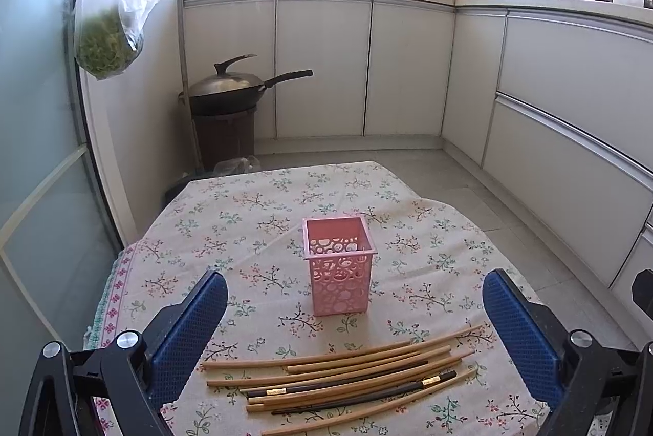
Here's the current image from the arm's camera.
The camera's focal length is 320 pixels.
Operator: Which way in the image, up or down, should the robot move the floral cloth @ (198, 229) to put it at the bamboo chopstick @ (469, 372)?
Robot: down
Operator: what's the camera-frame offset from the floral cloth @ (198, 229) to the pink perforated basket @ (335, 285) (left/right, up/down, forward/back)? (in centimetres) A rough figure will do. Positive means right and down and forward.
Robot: 25, 4, -15
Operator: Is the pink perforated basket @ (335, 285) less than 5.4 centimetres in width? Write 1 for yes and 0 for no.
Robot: 0
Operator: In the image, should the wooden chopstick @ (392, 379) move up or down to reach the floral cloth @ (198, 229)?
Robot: up
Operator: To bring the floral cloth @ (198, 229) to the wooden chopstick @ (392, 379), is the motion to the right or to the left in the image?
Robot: right
